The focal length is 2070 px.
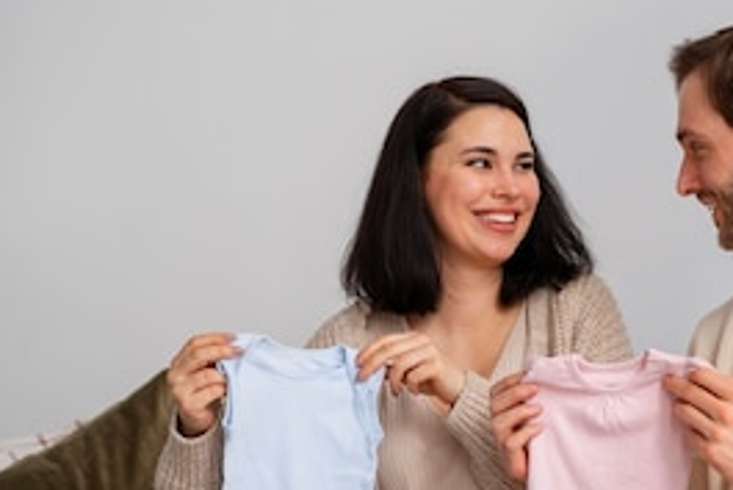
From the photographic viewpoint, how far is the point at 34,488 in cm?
333

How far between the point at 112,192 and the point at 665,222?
126cm

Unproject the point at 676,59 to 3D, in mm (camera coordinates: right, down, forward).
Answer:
(373, -223, 2490)

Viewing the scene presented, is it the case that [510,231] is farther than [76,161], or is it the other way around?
[76,161]

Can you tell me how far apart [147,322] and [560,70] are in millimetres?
1072

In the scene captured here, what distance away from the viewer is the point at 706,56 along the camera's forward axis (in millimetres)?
2428

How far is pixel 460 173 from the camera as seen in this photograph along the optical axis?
2703 mm

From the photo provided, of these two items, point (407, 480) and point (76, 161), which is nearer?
point (407, 480)

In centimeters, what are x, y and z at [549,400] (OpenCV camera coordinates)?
(21, 18, 243)

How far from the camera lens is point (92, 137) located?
13.9 ft

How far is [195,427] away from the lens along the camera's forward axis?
2.53 m

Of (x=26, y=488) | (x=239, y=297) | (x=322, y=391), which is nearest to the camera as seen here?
(x=322, y=391)

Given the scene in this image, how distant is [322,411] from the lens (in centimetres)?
250

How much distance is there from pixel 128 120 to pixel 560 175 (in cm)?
103

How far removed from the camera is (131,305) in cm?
417

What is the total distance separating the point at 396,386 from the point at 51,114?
6.39 feet

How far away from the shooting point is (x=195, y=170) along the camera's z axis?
4067 mm

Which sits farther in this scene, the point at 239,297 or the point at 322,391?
the point at 239,297

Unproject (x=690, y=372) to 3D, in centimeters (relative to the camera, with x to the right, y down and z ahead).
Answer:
(37, 14, 234)

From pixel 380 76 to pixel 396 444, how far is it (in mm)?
1287

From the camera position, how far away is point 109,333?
13.8ft

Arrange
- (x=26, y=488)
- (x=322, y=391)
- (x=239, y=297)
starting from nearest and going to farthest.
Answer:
(x=322, y=391) < (x=26, y=488) < (x=239, y=297)

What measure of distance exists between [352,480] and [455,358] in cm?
27
